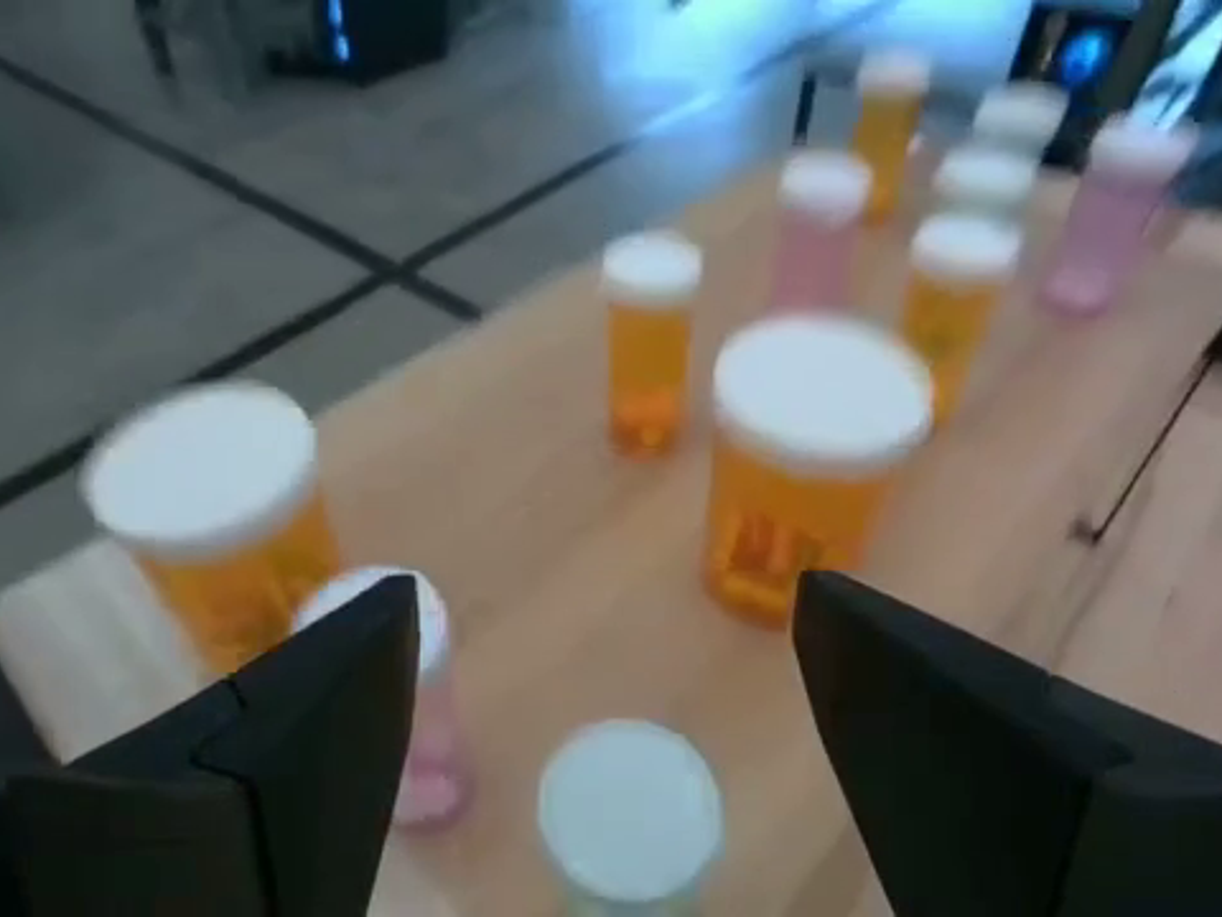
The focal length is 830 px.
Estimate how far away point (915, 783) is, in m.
0.079
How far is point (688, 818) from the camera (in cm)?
11.7
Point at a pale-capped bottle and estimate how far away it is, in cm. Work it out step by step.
Pixel: (627, 803)
Opposite edges: (538, 817), (721, 817)
Span in pixels = 721 - 538 = 183 px
Actual span ≈ 2.6 cm
Distance = focal length * actual span / span in pixels = 830 * 2.6 / 183 = 11.8 cm
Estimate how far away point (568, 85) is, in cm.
299.3
